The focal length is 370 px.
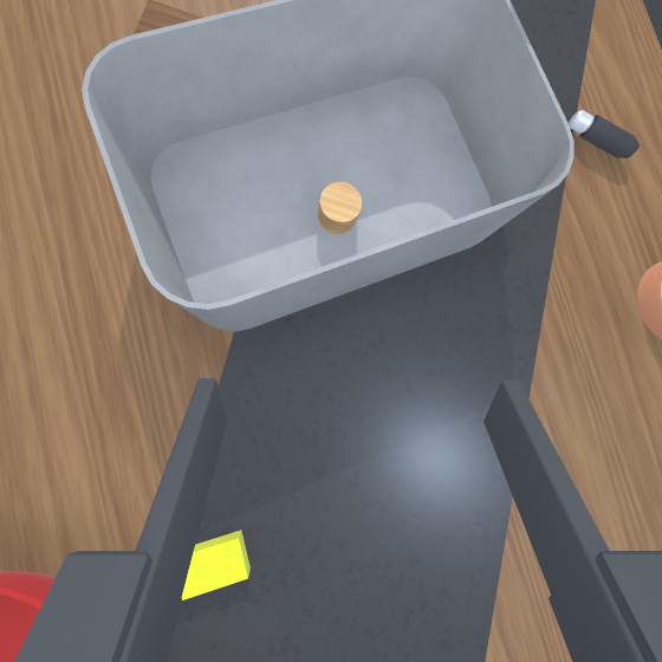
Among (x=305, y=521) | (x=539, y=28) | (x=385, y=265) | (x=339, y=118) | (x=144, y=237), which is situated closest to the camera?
(x=144, y=237)

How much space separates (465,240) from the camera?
0.246 metres

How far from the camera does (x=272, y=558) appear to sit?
0.242 meters

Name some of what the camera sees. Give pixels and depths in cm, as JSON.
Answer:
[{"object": "cylinder", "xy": [339, 207], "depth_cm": 25.1}, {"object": "block", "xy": [216, 564], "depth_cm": 22.7}, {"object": "bin", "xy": [306, 118], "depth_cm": 28.0}, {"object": "plug", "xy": [604, 135], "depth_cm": 29.1}]

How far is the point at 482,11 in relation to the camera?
22.9 cm

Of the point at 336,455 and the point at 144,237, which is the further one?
the point at 336,455

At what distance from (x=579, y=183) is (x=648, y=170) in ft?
0.212

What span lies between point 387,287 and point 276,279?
0.081 meters

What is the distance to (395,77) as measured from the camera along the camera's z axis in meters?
0.290

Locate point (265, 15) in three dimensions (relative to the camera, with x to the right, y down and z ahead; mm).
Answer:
(-36, -171, 202)

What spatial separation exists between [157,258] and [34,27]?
0.233m

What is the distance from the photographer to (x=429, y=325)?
0.893 feet

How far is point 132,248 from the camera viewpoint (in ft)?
0.853

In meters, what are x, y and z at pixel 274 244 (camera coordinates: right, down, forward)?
(-0.040, -0.062, 0.265)

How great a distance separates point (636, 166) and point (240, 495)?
40.4 cm

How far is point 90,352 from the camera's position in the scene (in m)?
0.249

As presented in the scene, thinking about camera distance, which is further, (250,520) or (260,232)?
(260,232)

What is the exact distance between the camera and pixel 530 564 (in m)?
0.260
